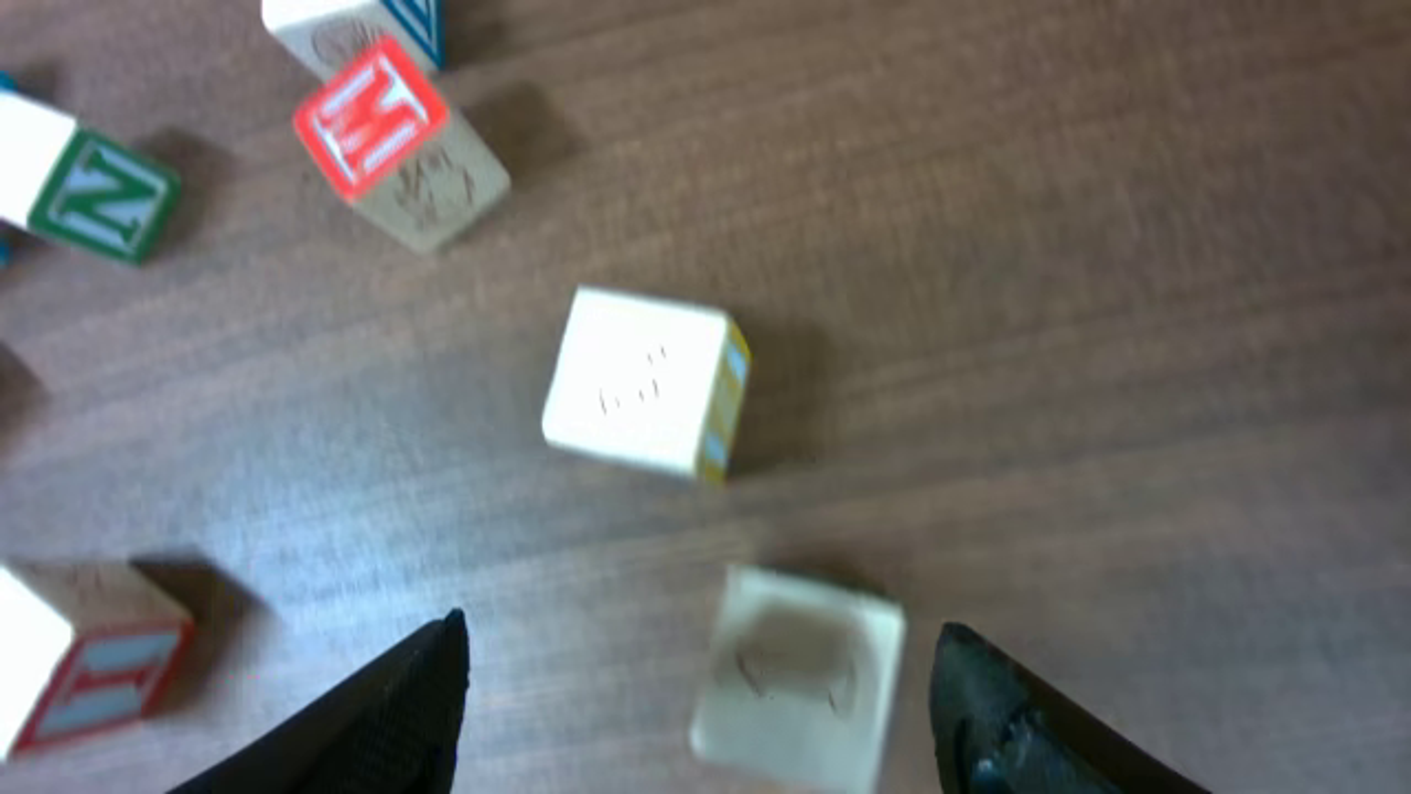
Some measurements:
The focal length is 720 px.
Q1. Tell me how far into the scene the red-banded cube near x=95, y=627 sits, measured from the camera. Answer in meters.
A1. about 0.152 m

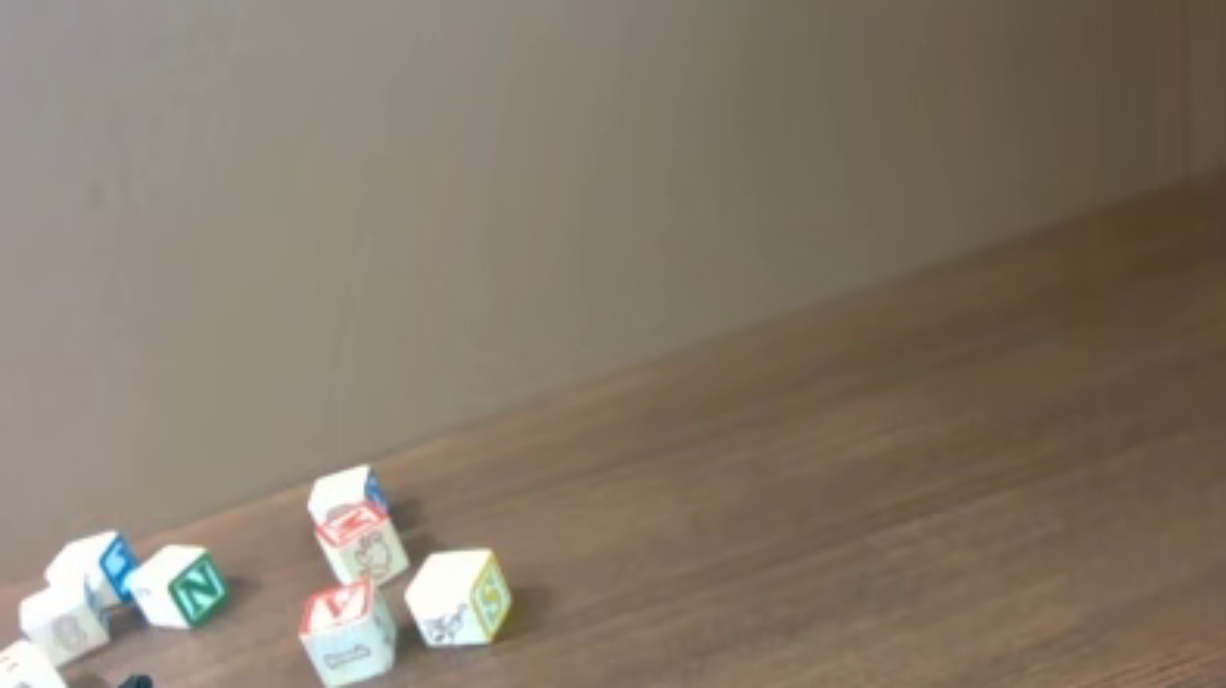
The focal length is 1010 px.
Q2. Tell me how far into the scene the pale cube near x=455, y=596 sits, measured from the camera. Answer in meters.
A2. about 0.424 m

